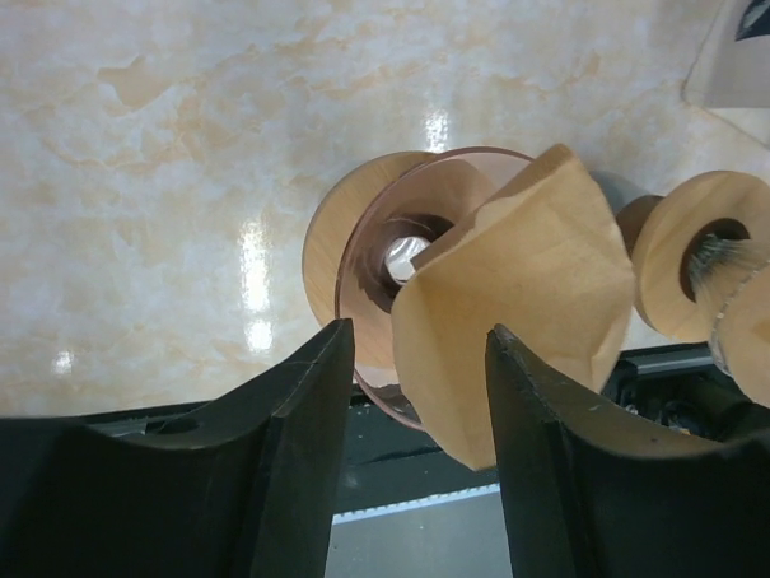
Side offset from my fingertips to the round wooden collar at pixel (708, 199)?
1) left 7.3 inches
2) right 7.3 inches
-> 2
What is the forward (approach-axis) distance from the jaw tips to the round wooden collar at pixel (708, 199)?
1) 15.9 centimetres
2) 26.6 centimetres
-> 1
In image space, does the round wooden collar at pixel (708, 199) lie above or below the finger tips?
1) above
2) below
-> 1
